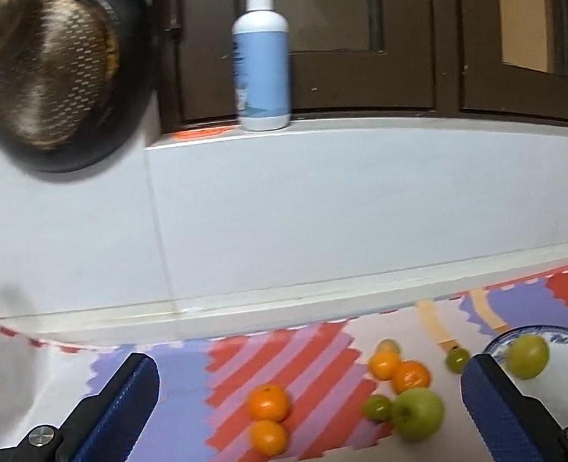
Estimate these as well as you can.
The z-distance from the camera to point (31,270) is 40 centimeters.
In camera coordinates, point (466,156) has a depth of 43 centimeters.
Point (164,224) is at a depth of 41 centimeters.
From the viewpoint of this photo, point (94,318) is 43 centimeters away.
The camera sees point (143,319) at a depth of 44 centimeters.
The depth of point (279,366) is 41 centimeters.
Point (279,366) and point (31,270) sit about 33 centimeters from each other.
